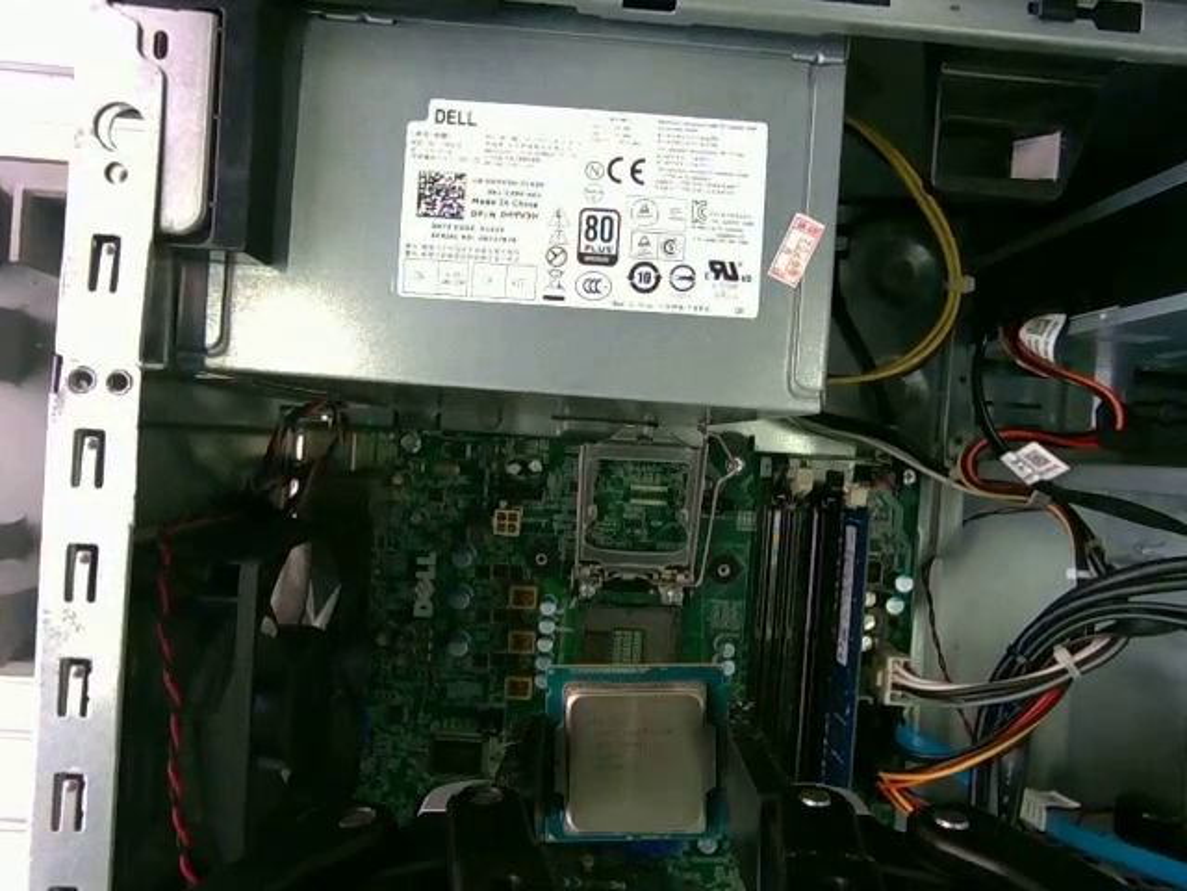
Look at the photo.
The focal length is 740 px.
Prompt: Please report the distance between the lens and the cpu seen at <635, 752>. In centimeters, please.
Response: Close to 15.1cm.

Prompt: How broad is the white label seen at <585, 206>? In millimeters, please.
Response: That'd be about 42mm.

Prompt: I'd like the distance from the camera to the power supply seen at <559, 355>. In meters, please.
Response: Somewhere near 0.158m.

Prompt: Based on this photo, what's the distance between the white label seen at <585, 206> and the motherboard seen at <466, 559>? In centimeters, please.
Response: Roughly 17.4cm.

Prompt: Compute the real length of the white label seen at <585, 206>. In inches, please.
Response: About 3.1in.

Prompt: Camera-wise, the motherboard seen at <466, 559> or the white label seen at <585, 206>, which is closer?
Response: The white label.

